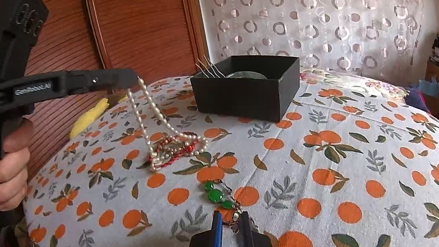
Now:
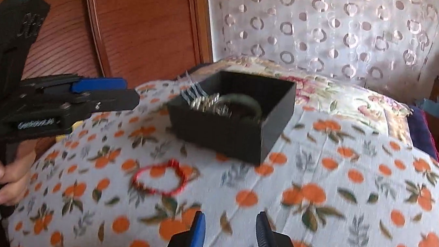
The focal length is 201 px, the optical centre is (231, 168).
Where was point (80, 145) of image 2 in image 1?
[101, 132]
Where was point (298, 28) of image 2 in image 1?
[291, 26]
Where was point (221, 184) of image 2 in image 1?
[248, 136]
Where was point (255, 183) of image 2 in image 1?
[278, 133]
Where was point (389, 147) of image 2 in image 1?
[387, 105]
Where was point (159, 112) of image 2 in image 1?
[177, 97]
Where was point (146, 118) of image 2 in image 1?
[165, 103]
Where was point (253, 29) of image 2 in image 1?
[247, 33]
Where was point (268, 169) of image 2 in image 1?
[287, 123]
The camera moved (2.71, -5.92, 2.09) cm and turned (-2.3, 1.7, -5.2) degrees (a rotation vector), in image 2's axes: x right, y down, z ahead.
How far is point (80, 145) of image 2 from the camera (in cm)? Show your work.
Same point in image 1: (101, 132)
Lens distortion: too large to triangulate
Estimated depth: about 28.3 cm
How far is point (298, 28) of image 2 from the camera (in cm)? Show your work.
Same point in image 1: (291, 26)
Lens distortion: too large to triangulate
Estimated depth: about 150.7 cm
